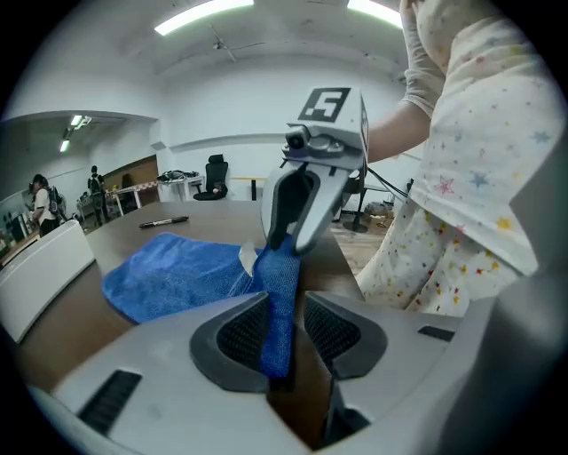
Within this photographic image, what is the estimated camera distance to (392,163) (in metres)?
2.095

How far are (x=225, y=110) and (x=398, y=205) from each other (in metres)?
3.838

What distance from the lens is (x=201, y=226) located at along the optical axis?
0.283m

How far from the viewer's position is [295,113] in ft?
0.435

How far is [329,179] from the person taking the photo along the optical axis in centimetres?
12.9

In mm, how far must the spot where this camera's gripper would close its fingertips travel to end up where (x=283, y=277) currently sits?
21

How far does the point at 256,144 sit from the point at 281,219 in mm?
2576

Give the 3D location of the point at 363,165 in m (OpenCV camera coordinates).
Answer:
(0.084, -0.068, 0.128)

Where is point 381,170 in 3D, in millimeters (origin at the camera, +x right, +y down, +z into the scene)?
(1821, -1117, 2176)

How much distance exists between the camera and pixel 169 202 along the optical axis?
0.488 m

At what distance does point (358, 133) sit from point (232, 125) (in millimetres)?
2734

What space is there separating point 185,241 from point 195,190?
2.748 meters

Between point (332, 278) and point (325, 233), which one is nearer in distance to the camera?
point (332, 278)

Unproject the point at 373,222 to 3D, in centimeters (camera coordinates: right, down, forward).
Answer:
(159.4, -9.6, 224.2)

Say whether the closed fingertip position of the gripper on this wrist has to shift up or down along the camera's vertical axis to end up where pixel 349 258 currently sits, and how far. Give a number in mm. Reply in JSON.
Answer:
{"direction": "down", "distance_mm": 300}

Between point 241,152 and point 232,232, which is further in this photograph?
point 241,152

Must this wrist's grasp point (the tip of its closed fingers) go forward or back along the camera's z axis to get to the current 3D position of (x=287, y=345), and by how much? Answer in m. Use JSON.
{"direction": "back", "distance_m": 0.028}

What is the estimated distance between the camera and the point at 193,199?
225.7 centimetres

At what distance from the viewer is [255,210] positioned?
1.275 ft

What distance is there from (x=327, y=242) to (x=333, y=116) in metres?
0.188

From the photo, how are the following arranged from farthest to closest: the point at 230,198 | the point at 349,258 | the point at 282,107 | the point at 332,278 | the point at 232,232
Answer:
the point at 230,198 → the point at 282,107 → the point at 349,258 → the point at 232,232 → the point at 332,278

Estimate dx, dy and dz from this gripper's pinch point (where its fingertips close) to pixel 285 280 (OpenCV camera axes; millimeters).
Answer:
(-10, -2, 15)

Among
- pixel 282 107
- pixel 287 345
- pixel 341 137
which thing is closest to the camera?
pixel 287 345

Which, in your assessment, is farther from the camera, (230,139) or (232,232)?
(230,139)

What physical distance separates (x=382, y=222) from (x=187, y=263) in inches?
113.51

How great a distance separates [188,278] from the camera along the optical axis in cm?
12.6

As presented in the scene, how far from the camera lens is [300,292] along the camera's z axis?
137 mm
